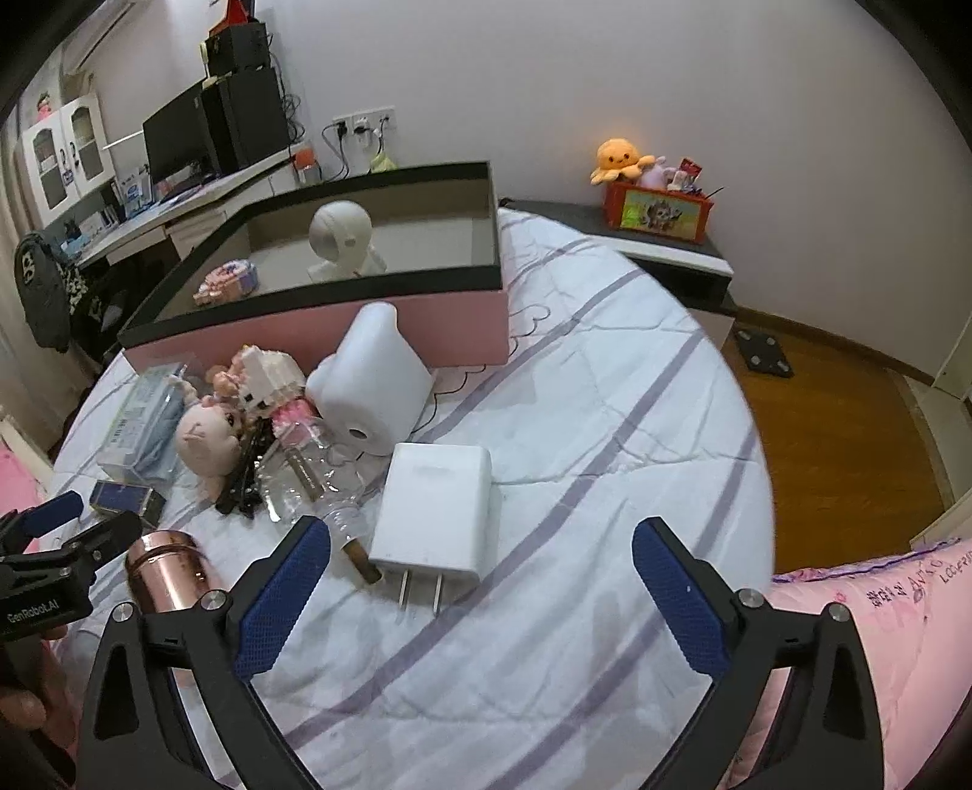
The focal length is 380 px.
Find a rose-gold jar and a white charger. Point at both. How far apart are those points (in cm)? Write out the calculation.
Rose-gold jar: at (174, 552), depth ≈ 10.7 cm
White charger: at (430, 530), depth ≈ 12.6 cm
Offset across the image ≈ 10.7 cm
Depth offset = 12.6 - 10.7 = 1.9 cm
Straight-line distance = sqrt(offset across the image^2 + depth offset^2) = sqrt(10.7^2 + 1.9^2) = 10.9 cm
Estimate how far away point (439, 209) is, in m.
0.338
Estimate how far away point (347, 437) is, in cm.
15.6
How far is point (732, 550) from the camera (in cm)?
12.5
